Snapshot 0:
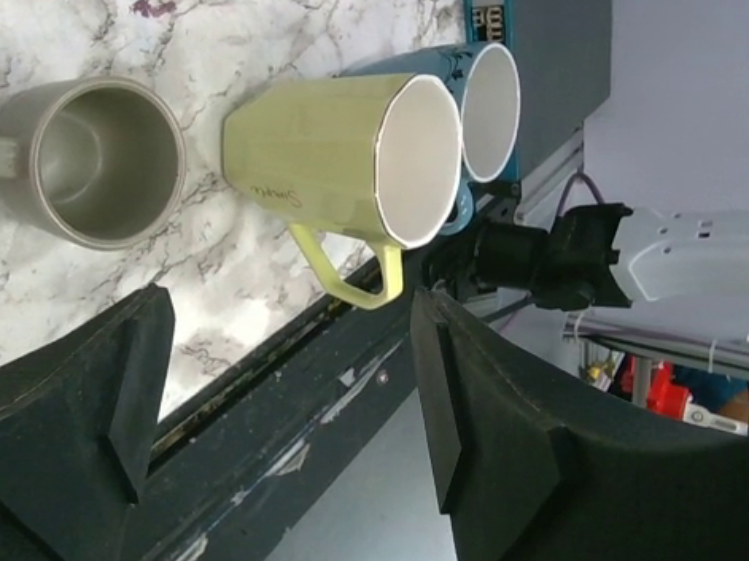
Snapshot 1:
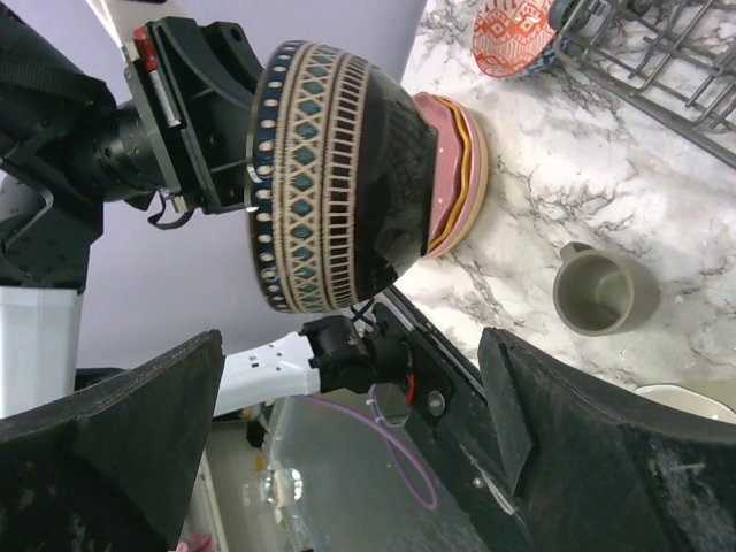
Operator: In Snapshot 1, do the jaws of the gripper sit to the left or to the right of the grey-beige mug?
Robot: left
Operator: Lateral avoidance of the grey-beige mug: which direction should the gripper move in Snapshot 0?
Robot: right
